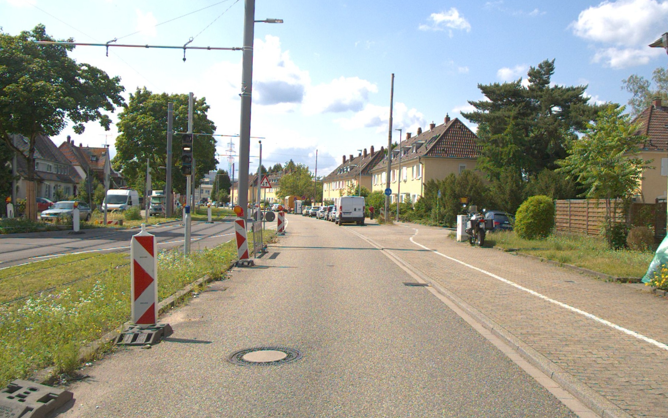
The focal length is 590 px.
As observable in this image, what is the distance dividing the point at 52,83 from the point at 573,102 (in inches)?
1706

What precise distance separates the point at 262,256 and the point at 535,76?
45341 millimetres

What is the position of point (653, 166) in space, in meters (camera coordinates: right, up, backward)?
(10.95, 1.37, -20.05)

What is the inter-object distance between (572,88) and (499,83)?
262 inches

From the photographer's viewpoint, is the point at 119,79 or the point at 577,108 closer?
the point at 119,79

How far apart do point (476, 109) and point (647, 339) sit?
52196 mm

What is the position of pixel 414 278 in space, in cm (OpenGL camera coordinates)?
(176, -143, -1287)

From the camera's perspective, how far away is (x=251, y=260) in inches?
682

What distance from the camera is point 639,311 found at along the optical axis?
8.74 meters

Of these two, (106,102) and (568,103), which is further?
(568,103)

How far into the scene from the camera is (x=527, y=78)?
57014 millimetres

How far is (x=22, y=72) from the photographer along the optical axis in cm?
2911

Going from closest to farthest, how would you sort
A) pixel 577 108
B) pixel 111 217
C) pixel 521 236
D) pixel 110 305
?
pixel 110 305 → pixel 521 236 → pixel 111 217 → pixel 577 108

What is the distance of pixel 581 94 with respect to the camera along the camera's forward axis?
53990mm

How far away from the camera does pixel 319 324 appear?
757cm

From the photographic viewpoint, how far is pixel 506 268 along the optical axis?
48.3ft

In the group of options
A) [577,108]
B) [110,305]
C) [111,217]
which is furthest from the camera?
[577,108]

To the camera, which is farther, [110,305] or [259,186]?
[259,186]

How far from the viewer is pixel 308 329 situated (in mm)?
7363

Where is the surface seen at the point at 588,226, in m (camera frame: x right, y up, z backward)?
(10.53, -0.70, -24.28)

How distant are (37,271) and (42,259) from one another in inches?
123

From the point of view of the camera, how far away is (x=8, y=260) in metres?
16.5

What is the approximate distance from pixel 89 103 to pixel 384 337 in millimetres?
31688
